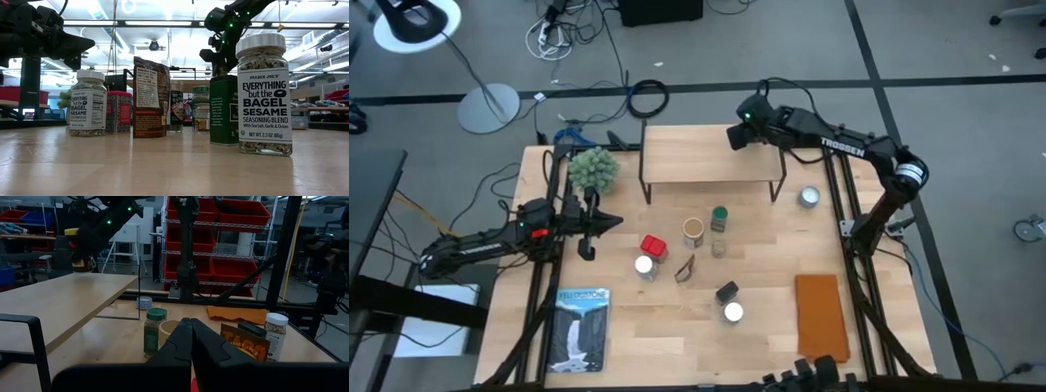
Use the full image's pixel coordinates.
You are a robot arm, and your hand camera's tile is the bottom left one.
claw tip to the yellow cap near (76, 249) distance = 425 mm.
